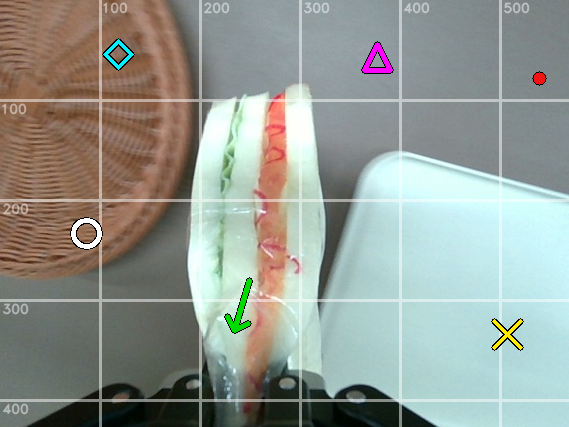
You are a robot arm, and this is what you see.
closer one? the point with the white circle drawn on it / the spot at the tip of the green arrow The spot at the tip of the green arrow.
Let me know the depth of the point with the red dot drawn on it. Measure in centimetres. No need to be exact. ~33 centimeters.
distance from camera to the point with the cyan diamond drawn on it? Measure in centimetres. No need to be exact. ~33 centimeters.
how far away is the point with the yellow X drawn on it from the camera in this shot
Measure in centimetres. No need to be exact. ~39 centimeters.
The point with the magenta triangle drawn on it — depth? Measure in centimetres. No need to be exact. ~33 centimeters.
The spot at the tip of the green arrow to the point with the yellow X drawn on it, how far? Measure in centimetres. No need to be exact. ~35 centimeters.
